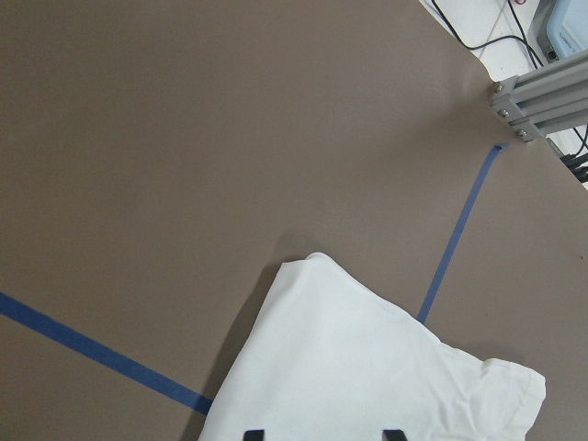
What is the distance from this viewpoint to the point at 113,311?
0.878 feet

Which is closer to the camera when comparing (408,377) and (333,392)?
(333,392)

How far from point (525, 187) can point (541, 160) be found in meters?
0.046

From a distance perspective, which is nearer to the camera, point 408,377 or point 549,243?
point 408,377

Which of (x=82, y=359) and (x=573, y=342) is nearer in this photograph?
(x=82, y=359)

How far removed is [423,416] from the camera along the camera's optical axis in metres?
0.371

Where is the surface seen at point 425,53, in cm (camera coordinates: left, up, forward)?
(-12.5, 16.1, 40.7)

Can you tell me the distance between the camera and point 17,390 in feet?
0.790

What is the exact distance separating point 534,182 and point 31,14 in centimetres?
48.0

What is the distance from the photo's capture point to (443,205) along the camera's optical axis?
0.404 m

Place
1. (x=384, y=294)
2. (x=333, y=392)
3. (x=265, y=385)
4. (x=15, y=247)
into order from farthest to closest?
(x=384, y=294) > (x=333, y=392) > (x=265, y=385) > (x=15, y=247)

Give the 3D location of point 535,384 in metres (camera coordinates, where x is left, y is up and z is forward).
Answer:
(-0.246, -0.165, 0.436)

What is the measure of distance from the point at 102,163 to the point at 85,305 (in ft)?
0.291

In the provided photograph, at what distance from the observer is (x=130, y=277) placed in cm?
27.4

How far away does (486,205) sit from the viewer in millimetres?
431

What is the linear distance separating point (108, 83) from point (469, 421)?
41.1 cm

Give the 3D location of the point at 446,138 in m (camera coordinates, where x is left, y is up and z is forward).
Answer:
(-0.146, 0.082, 0.411)

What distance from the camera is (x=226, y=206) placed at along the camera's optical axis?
0.307 metres

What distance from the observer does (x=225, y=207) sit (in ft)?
1.005

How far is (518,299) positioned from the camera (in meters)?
0.442

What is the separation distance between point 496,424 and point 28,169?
1.467 feet

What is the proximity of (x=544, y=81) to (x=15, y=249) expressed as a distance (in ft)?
1.439

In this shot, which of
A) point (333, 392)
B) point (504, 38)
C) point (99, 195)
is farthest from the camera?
point (504, 38)
